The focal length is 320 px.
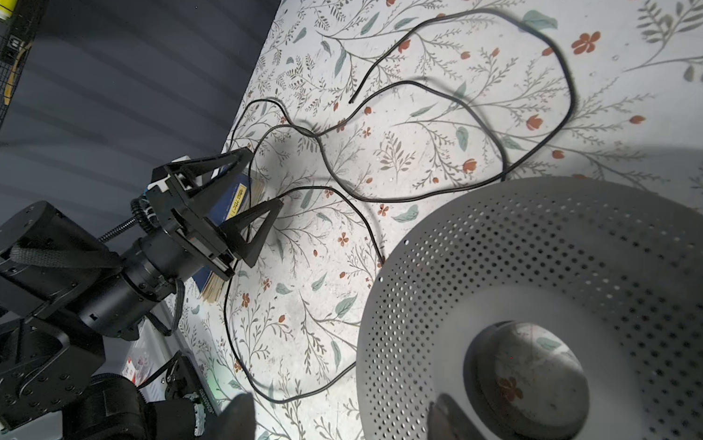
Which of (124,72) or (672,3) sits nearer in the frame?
(672,3)

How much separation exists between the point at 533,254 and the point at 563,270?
1.5 centimetres

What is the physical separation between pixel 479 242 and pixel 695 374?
0.310 ft

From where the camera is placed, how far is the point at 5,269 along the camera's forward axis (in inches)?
8.60

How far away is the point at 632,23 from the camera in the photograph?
0.224 metres

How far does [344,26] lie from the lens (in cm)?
43.5

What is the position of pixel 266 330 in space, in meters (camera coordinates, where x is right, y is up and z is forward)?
(-0.105, -0.127, 0.379)

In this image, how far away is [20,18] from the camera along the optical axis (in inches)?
12.38

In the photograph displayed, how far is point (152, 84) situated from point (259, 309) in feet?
1.337

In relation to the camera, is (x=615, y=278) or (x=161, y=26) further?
(x=161, y=26)

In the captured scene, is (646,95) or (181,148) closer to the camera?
(646,95)

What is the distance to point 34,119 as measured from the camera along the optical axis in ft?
1.462

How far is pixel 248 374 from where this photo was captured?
379 millimetres

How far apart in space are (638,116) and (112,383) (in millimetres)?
526

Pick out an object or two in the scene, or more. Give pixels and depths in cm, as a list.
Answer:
- spool (592, 258): 15.0 cm

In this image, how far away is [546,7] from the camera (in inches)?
10.39

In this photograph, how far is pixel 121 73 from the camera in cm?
49.6

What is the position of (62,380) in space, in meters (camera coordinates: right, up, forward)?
(-0.243, -0.127, 0.253)
